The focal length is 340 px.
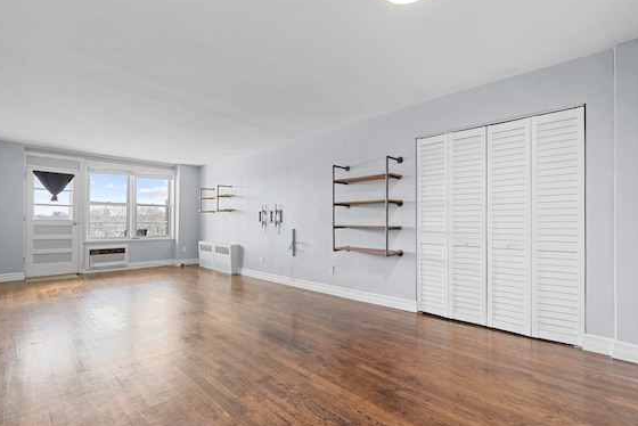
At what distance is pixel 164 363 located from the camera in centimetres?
279

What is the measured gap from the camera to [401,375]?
252cm

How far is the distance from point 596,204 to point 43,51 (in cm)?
494

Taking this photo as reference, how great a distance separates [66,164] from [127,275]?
8.50ft

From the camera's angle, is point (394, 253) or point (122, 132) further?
point (122, 132)

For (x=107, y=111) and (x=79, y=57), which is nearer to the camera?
(x=79, y=57)

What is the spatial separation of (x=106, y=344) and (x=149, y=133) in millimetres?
3593

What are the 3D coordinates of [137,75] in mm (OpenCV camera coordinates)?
(-1802, -1367, 3427)

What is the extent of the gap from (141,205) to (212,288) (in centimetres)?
384

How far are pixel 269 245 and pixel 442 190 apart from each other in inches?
143

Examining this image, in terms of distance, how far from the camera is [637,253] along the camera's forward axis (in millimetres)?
2632

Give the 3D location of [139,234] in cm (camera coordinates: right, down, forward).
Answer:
(-424, 50, 822)

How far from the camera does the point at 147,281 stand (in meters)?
6.39

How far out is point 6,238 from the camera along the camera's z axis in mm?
6382

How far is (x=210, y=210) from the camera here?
27.4ft

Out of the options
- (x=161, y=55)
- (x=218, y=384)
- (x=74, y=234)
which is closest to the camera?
(x=218, y=384)

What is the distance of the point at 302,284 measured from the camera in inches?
225

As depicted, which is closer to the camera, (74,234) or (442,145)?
(442,145)

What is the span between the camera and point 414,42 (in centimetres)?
275

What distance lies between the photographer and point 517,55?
9.62 feet

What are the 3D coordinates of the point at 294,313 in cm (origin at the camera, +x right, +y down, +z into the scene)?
(-29, 124, 419)

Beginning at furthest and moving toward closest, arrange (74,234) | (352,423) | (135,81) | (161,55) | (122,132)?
1. (74,234)
2. (122,132)
3. (135,81)
4. (161,55)
5. (352,423)

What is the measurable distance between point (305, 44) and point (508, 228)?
2670 mm
